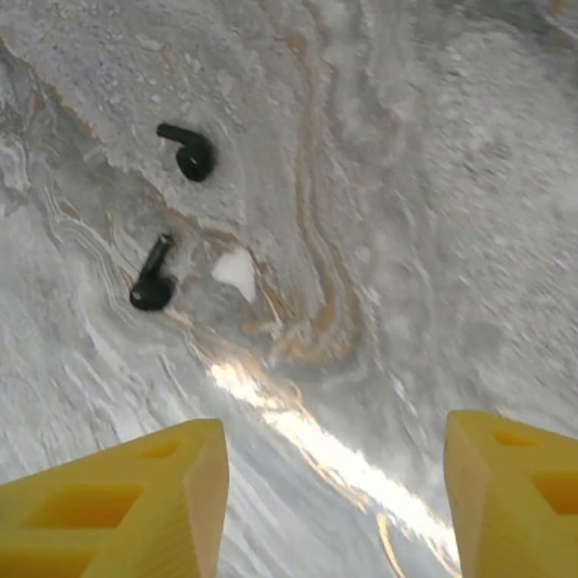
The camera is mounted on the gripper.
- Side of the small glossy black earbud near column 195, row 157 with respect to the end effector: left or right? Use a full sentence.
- In the photo, the small glossy black earbud near column 195, row 157 is found to the left of the gripper.
